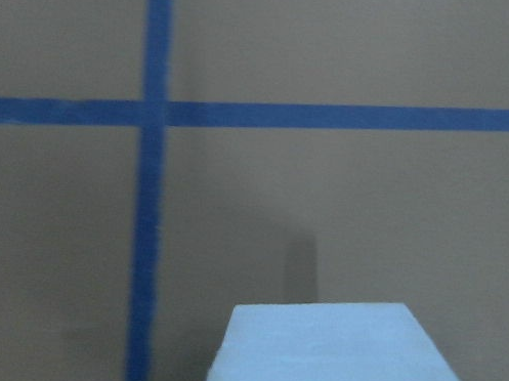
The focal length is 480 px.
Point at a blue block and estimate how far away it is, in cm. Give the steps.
Position in the image: (346, 352)
Edge pixels: (218, 353), (438, 353)
Span in the image = 438 - 218 = 220 px
Physical span ≈ 5.7 cm
Distance from the camera = focal length · physical span / span in the image = 480 · 5.7 / 220 = 12.4 cm
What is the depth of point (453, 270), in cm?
20.9
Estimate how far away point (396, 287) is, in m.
0.204
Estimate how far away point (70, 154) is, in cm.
18.3
